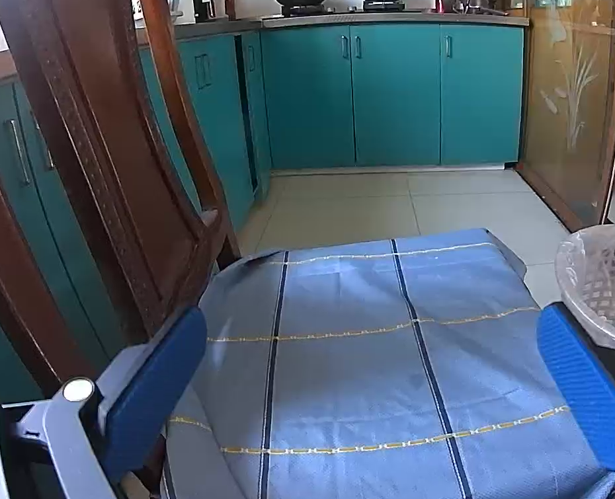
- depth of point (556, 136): 1.42 metres
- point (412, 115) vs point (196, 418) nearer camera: point (196, 418)
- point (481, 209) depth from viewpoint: 1.59 metres
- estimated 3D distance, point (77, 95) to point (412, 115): 1.78 metres
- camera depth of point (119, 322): 0.33 metres
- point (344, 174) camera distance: 2.03 metres
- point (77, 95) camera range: 0.28 metres
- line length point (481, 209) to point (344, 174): 0.73 metres
